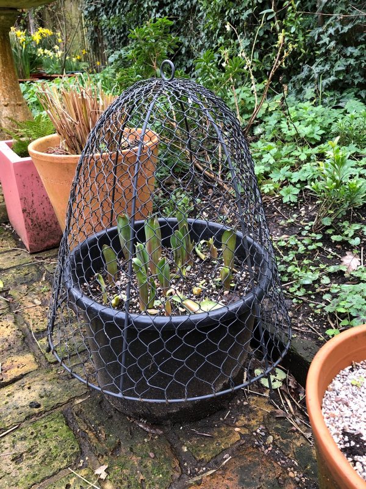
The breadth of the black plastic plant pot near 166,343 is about 14.6 inches.
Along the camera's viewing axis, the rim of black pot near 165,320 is 36.4 inches out.
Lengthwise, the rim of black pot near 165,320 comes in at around 13.6 inches.
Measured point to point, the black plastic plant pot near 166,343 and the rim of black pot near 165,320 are 2.3 inches apart.
